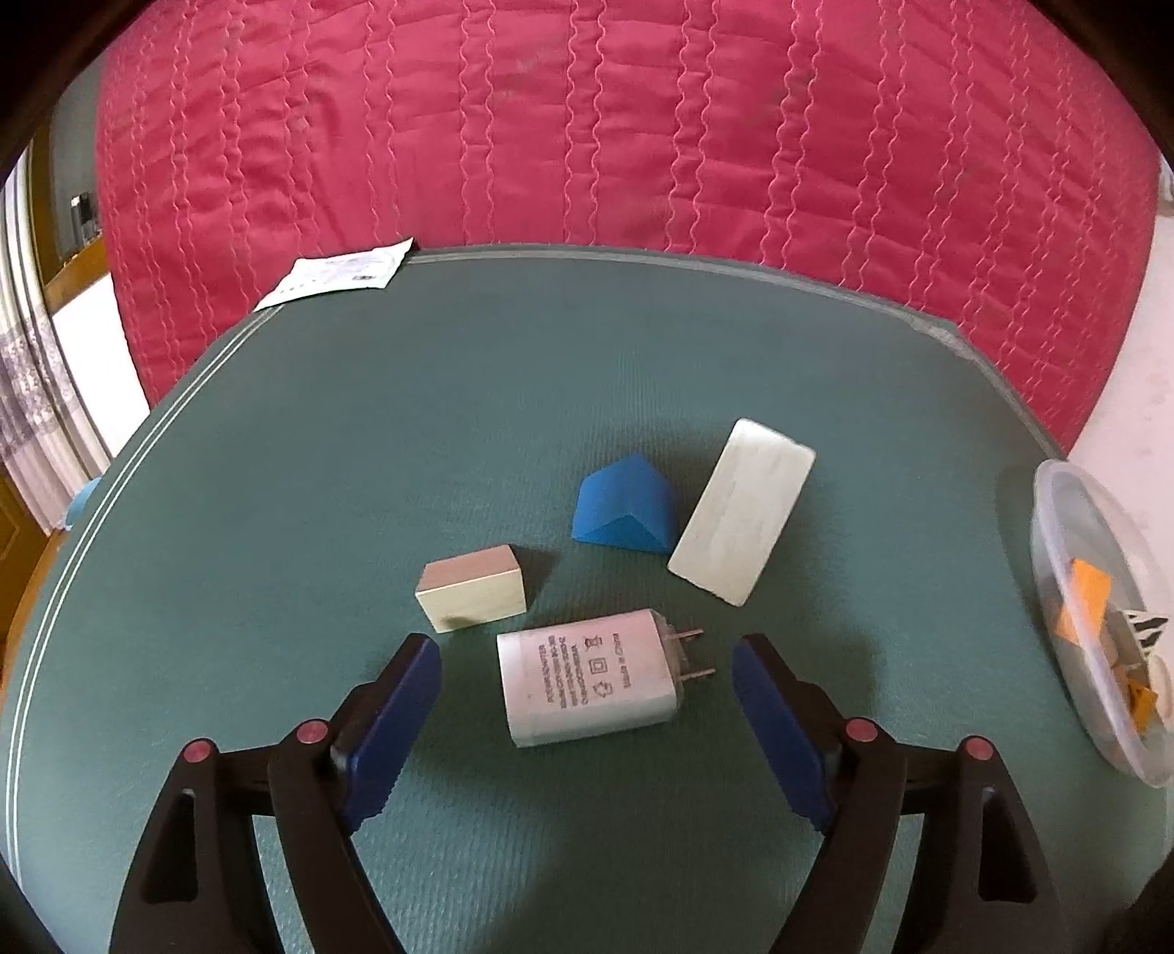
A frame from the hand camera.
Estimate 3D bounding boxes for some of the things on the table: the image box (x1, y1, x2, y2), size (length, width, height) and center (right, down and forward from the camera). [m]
small wooden block: [415, 545, 527, 633]; [0.031, 0.018, 0.021]; [-0.035, 0.034, 0.133] m
white rectangular block: [668, 419, 816, 606]; [0.043, 0.030, 0.040]; [0.052, 0.013, 0.146] m
blue triangular block: [572, 454, 679, 554]; [0.036, 0.027, 0.019]; [0.014, 0.011, 0.160] m

